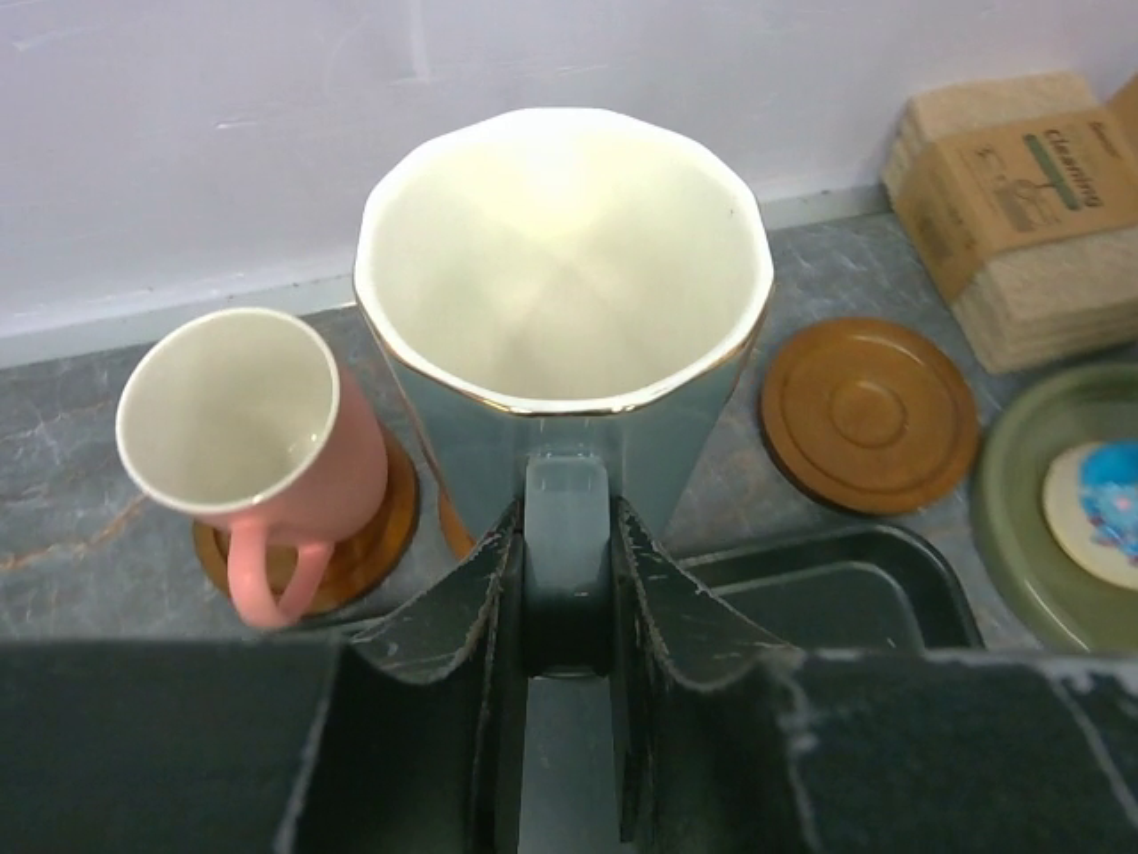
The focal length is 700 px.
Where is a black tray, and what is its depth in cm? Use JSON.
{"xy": [859, 588], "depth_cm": 33.0}
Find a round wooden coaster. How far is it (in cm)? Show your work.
Location: (866, 410)
Edge pixels: (770, 367), (969, 466)
Apparent size = sqrt((969 - 770)^2 + (466 - 367)^2) = 222 px
True size: about 10.8 cm
Depth = focal length * true size / apparent size = 700 * 10.8 / 222 = 34.1 cm
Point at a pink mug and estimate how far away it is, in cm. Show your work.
Location: (242, 426)
Edge pixels: (169, 336), (334, 544)
Apparent size = sqrt((334 - 169)^2 + (544 - 336)^2) = 265 px
True size: about 10.9 cm
Depth = focal length * true size / apparent size = 700 * 10.9 / 265 = 28.8 cm
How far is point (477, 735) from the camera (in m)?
0.07
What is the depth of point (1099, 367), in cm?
35.5
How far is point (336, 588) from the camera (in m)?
0.33
